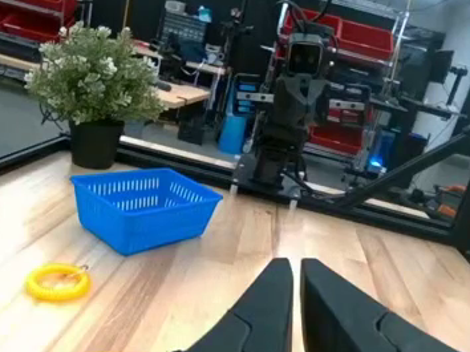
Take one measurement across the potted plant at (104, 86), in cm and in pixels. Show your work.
Real size ≈ 16.0 cm
Edges: (55, 116), (145, 61)
Apparent size = √((145 − 55)² + (116 − 61)²) = 105 px
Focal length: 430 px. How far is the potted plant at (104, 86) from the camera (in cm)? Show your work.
Depth = focal length × real size / apparent size = 430 × 16.0 / 105 = 65.5 cm
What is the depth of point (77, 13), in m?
4.471
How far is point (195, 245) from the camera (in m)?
0.539
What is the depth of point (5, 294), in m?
0.371
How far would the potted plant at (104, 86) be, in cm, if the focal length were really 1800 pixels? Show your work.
Depth = focal length × real size / apparent size = 1800 × 16.0 / 105 = 274.3 cm
